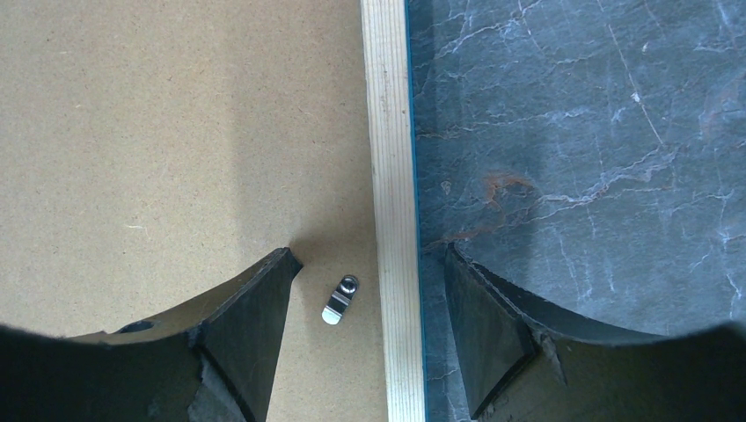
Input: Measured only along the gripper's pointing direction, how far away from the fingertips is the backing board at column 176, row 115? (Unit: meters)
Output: 0.044
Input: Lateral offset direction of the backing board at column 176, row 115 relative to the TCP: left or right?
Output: left
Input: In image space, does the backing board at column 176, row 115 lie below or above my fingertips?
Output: above
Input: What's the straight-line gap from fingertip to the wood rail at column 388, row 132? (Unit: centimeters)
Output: 4.9
